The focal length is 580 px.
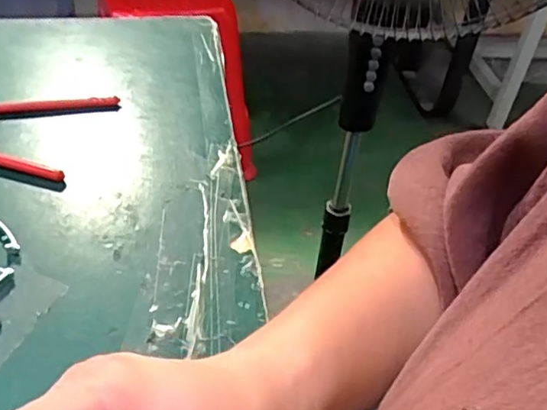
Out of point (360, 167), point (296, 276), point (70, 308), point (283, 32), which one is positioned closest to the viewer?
point (70, 308)

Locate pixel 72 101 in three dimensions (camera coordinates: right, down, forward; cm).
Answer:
(-16.7, -8.5, 47.2)

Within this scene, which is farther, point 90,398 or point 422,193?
point 422,193

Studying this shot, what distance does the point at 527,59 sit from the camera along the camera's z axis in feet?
6.872

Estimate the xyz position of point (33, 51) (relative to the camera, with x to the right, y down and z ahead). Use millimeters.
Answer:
(-229, -147, 542)

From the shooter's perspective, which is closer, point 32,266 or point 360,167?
point 32,266

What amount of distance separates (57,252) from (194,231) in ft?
0.284

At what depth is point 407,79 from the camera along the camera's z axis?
7.308 feet

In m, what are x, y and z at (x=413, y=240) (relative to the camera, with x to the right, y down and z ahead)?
(0.070, 0.018, 0.293)

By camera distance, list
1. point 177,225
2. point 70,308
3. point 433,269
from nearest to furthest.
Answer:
point 433,269
point 70,308
point 177,225

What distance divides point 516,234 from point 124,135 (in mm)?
322

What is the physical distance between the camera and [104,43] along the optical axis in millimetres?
557

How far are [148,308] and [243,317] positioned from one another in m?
0.054

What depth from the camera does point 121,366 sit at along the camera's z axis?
0.184m

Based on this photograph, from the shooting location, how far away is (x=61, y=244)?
362 millimetres

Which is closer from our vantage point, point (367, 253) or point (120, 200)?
point (367, 253)

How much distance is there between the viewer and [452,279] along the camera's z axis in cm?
27.4

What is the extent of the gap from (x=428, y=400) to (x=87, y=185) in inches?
11.40

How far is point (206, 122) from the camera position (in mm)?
471

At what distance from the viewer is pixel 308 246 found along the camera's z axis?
4.737 ft

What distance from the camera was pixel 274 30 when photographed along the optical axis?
2.177 m

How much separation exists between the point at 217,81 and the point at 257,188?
3.698ft

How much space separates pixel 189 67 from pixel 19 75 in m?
0.151
